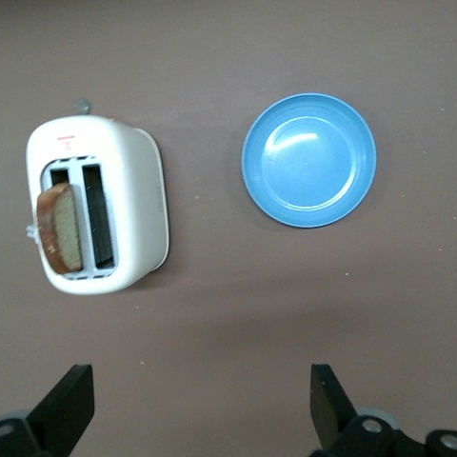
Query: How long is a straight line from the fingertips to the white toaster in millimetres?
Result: 328 millimeters
